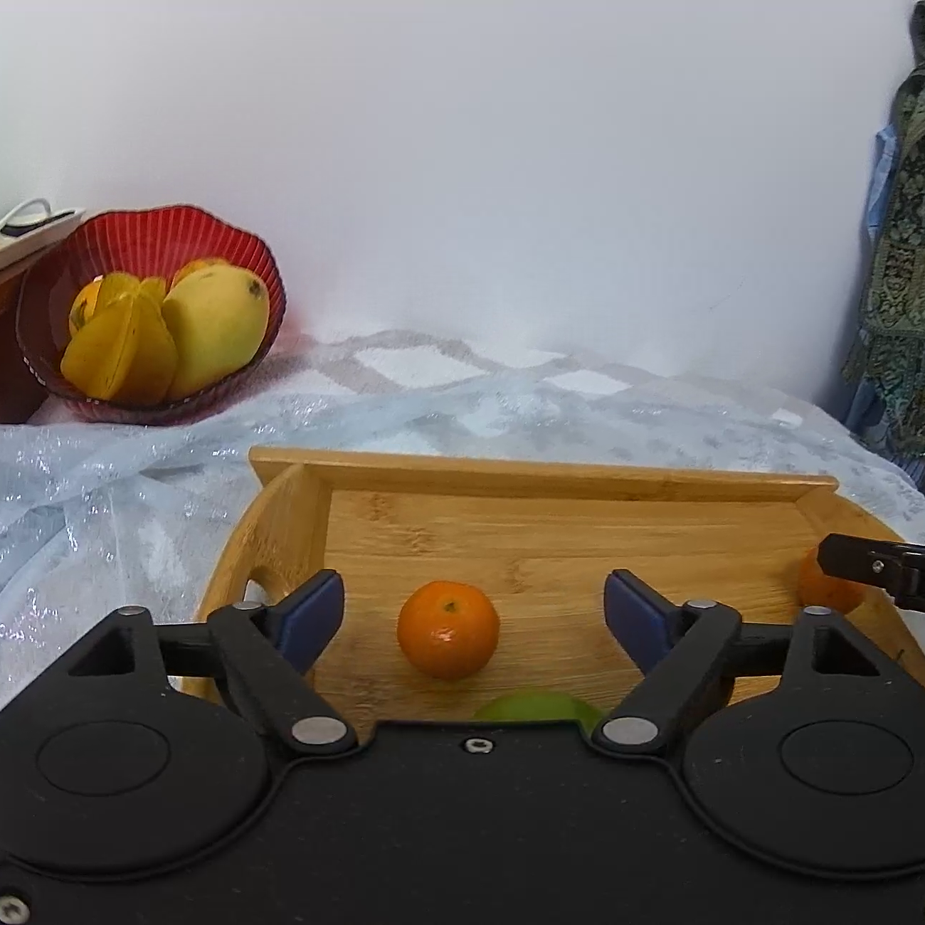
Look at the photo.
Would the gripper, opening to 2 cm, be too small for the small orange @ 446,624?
yep
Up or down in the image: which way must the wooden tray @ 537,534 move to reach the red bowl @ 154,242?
up
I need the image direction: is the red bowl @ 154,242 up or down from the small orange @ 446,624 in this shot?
up
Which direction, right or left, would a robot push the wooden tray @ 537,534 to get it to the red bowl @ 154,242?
left
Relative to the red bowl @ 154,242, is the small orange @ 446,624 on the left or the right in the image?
right
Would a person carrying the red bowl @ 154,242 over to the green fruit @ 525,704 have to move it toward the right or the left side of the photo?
right
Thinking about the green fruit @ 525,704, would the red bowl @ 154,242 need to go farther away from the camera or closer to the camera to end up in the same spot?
closer
